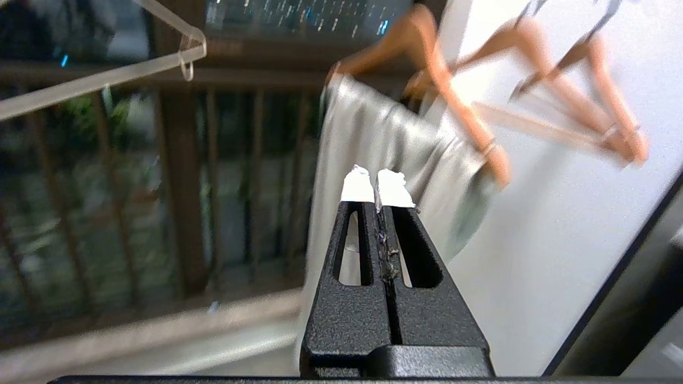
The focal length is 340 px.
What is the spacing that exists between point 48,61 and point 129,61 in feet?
0.479

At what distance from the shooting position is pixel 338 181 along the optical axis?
606 mm

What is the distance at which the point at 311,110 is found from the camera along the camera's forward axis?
1.003 meters

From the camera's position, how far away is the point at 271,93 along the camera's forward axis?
3.067ft

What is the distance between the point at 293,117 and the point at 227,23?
0.296m

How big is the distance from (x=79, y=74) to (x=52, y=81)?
0.053 meters

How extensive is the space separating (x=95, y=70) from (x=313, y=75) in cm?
49.8

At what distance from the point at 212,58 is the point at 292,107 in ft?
0.811

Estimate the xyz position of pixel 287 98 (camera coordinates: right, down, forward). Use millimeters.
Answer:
(-154, -268, 958)

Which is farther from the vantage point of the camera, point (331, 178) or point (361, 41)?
point (361, 41)

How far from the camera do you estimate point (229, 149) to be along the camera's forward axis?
0.968 metres

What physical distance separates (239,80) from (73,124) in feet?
1.283

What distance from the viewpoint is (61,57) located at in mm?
708

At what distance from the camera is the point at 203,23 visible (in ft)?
2.497

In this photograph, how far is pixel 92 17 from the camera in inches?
27.45

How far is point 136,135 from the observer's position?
0.860 metres

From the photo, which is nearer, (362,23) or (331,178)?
(331,178)

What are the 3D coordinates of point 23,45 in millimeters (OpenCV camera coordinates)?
(-640, -301, 683)

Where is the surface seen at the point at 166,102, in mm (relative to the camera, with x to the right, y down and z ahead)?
(-430, -226, 834)

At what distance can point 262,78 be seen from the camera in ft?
2.896
